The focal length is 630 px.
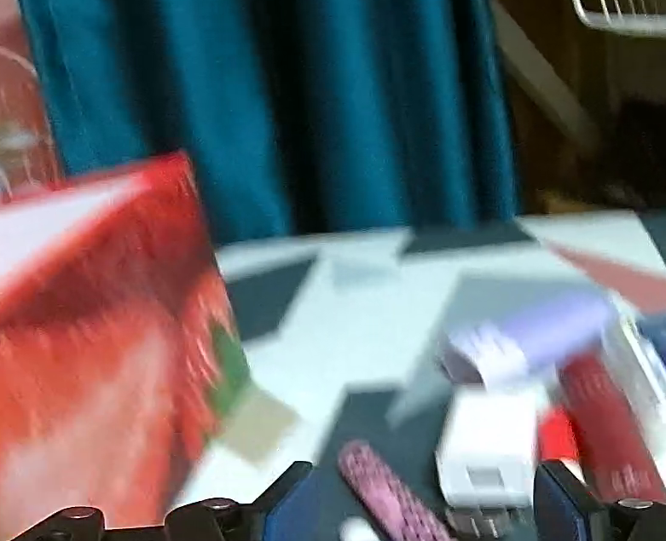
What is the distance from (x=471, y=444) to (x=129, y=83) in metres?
0.468

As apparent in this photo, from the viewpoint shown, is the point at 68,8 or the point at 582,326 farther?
the point at 68,8

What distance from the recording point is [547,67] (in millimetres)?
898

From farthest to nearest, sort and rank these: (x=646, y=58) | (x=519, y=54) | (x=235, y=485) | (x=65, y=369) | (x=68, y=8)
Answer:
(x=646, y=58) > (x=519, y=54) > (x=68, y=8) > (x=235, y=485) > (x=65, y=369)

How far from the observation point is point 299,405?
1.077 feet

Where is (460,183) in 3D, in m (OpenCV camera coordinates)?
(0.136, -0.095, 0.680)

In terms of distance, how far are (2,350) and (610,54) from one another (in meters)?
1.102

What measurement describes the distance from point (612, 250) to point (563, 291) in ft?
0.240

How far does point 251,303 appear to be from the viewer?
0.459 metres

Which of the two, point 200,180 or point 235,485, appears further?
point 200,180

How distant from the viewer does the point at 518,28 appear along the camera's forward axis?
0.827m

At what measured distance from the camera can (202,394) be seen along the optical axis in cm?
30.6

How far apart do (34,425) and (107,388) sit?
4.5 centimetres

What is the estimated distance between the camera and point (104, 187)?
33.2 cm

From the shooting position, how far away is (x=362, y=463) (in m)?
0.258

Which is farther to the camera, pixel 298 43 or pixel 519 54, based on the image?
pixel 519 54

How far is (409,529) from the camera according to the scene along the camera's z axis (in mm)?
214

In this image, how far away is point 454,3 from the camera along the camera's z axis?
2.033 ft

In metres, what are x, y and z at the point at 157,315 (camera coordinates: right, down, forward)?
(-0.078, 0.019, 0.275)

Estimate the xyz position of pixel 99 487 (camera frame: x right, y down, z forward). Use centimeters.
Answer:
(-9.1, 7.9, 22.1)

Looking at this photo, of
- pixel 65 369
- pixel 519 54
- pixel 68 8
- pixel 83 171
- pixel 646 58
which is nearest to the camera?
pixel 65 369

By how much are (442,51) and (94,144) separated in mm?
356

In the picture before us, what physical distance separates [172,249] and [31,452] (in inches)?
5.04
